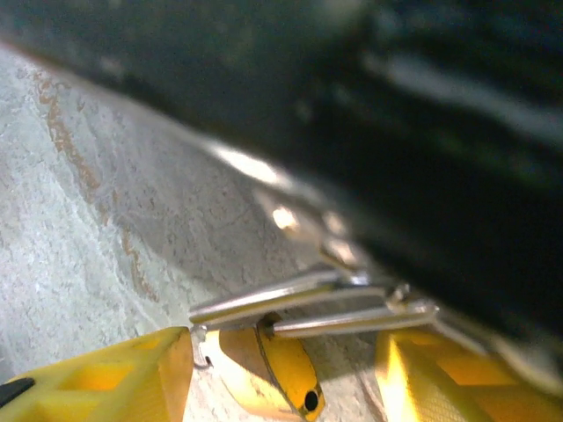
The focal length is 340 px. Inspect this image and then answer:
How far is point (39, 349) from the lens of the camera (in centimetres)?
15.0

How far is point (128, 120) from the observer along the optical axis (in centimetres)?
13.7

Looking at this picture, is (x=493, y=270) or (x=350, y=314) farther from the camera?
(x=350, y=314)

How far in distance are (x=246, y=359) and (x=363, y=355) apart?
33 mm

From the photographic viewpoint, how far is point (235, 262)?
11.4 cm

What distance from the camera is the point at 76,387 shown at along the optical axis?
0.066 metres

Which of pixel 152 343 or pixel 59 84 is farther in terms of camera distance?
pixel 59 84

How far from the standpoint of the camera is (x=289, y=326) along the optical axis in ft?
0.321

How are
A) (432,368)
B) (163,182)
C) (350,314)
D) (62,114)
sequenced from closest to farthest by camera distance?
(432,368)
(350,314)
(163,182)
(62,114)

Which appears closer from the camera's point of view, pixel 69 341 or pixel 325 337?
pixel 325 337

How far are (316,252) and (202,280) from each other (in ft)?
0.139

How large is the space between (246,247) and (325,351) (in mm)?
40

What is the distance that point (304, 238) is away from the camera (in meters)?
0.105

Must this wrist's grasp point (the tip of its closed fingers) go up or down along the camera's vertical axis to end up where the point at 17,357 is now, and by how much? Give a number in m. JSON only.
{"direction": "down", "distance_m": 0.031}

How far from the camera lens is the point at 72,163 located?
0.148 metres

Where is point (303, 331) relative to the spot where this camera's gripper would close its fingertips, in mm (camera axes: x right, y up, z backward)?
(5, 1, -5)

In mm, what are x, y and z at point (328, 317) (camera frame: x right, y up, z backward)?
(13, -31, -99)

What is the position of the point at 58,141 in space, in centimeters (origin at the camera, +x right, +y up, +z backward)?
(-10.1, 3.1, -15.3)

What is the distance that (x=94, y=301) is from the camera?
0.454 ft

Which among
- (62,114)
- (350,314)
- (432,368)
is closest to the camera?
(432,368)

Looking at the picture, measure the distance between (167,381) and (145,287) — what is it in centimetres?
6.1

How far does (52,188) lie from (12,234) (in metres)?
0.034

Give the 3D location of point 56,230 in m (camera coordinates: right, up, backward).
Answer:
(-0.099, -0.008, -0.149)

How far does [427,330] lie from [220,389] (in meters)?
0.070

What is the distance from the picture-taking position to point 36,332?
0.151 m

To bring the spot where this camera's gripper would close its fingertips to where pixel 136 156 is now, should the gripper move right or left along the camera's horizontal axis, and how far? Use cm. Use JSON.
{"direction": "left", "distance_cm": 5.8}

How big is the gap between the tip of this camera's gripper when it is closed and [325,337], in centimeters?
1.4
